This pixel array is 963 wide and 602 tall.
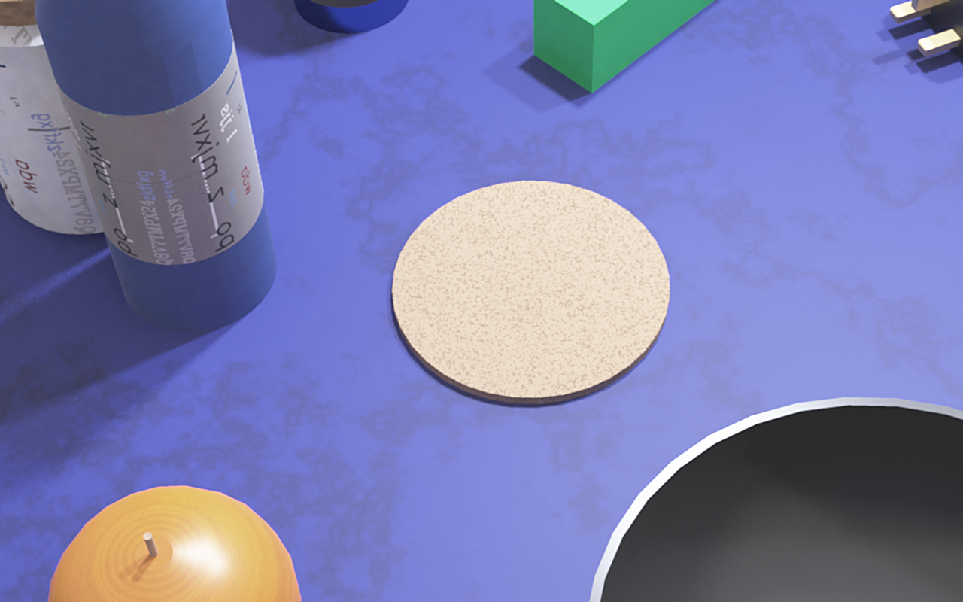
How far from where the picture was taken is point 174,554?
0.487 meters

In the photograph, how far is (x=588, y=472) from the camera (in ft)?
1.910

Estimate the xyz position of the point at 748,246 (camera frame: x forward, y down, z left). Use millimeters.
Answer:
(643, -21, -103)

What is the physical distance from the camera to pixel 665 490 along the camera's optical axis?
514mm

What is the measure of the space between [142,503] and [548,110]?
26.8 cm

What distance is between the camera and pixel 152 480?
1.923 ft

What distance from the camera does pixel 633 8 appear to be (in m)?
0.683

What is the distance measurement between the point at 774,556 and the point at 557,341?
0.390 feet

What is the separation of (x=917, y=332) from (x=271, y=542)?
0.841 ft

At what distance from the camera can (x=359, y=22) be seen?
72.0 centimetres

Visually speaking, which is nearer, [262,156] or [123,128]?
[123,128]

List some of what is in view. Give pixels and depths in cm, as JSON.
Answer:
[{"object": "coaster", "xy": [531, 292], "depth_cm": 62.7}]

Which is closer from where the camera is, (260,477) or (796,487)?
(796,487)

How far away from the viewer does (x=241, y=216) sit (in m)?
0.594

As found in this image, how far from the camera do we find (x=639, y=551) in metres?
0.513

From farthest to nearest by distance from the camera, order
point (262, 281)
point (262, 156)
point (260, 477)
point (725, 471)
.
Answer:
point (262, 156)
point (262, 281)
point (260, 477)
point (725, 471)

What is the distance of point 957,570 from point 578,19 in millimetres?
267

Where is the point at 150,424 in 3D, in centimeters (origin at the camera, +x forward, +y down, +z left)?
(60.1, 4.4, 11.9)
